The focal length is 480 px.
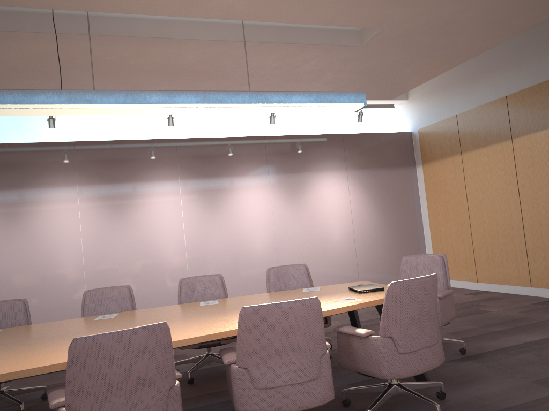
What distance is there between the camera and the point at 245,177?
8.20m

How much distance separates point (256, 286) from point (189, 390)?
3.84 meters

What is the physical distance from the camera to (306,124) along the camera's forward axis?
29.7 ft

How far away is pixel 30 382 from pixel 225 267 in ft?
11.4

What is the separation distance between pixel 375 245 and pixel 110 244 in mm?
4716

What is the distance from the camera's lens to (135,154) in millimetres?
7601

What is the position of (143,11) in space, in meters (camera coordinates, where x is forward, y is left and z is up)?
(3.58, 0.99, 1.46)

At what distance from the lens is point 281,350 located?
106 inches

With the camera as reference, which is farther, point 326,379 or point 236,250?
point 236,250

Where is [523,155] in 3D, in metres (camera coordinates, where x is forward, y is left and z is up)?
(7.03, -3.68, 0.74)

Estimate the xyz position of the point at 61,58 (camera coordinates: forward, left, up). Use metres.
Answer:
(4.27, 1.91, 1.33)

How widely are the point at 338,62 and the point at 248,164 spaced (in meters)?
3.41

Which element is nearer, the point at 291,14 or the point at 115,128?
the point at 291,14

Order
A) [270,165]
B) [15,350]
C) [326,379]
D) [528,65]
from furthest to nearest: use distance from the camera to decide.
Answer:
1. [270,165]
2. [528,65]
3. [15,350]
4. [326,379]

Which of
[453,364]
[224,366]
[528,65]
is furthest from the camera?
[528,65]

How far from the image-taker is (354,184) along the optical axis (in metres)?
8.91

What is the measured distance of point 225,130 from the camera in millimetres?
8492

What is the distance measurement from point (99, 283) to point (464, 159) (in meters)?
6.31

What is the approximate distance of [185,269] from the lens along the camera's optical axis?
772 cm

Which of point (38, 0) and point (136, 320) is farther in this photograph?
point (136, 320)

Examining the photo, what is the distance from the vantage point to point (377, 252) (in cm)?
895

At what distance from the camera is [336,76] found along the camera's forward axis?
5608 mm

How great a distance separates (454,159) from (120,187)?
5.70m
